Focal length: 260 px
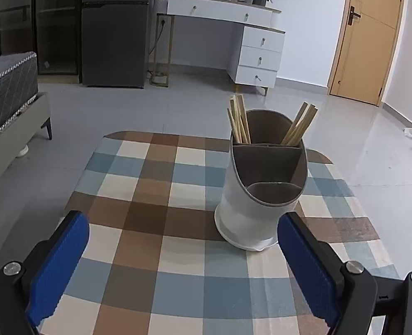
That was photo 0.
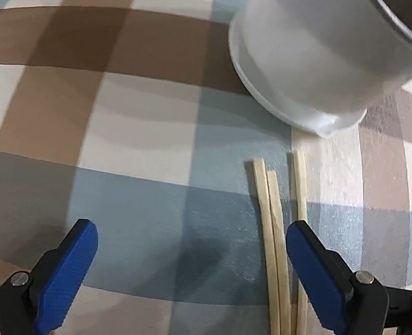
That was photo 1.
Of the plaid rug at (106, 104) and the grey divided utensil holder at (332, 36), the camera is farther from the plaid rug.
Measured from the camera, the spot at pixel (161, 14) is one hundred seventy-two millimetres away.
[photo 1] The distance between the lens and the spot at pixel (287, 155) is one hundred sixty millimetres.
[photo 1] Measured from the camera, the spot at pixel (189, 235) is one hundred thirty-six millimetres away.
